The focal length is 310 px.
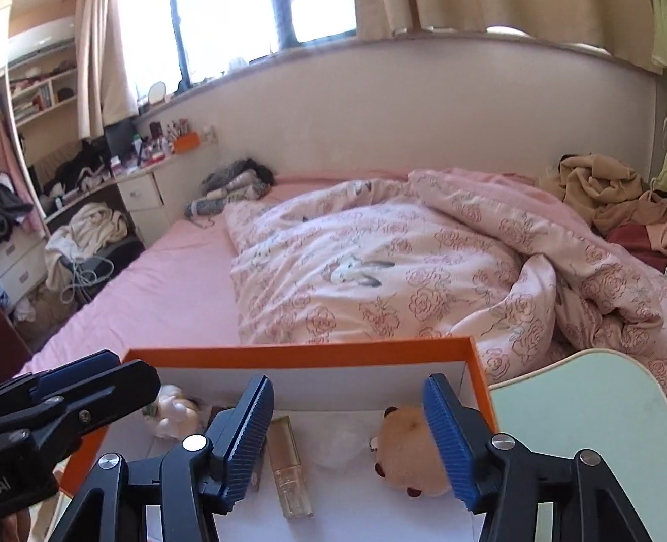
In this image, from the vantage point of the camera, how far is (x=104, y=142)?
145.3cm

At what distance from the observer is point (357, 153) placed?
1.180m

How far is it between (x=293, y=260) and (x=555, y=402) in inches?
13.93

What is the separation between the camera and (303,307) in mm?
355

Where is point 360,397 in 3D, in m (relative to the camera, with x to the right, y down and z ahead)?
(0.017, 0.081, 0.187)

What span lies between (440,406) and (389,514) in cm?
10.1

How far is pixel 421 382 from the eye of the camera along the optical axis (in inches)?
6.85

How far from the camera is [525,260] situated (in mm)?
326

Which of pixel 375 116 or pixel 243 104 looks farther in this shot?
pixel 243 104

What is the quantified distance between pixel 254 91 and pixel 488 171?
1.015 meters

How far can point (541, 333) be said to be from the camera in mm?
227

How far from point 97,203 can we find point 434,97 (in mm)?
1889

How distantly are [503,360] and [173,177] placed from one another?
4.677ft

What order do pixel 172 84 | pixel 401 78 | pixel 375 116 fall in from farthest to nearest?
pixel 172 84 > pixel 375 116 > pixel 401 78

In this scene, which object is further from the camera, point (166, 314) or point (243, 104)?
point (243, 104)

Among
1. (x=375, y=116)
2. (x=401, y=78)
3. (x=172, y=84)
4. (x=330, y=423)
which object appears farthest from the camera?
(x=172, y=84)

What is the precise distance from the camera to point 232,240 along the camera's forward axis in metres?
0.957

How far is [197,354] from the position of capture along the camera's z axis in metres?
0.191

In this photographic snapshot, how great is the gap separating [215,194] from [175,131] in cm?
51.8

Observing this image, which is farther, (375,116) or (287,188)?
(287,188)

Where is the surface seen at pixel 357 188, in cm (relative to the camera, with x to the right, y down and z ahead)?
(4.9, -17.7, 65.4)

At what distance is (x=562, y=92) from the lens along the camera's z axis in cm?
68.0

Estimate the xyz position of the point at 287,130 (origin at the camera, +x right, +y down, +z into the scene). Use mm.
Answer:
(-201, -605, 1241)
